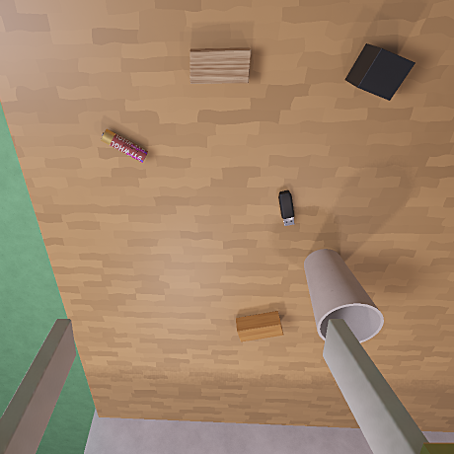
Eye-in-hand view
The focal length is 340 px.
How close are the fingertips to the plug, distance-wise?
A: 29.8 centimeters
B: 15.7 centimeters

A

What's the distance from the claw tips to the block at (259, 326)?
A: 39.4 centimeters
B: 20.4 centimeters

A

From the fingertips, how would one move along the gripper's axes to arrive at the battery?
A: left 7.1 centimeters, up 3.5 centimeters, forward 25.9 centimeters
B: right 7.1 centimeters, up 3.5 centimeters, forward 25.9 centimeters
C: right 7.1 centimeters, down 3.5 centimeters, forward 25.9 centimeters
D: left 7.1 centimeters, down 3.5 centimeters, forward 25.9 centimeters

A

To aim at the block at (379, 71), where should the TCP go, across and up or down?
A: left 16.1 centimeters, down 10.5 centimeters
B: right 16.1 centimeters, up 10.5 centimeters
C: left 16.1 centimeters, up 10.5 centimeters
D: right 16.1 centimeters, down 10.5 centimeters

B

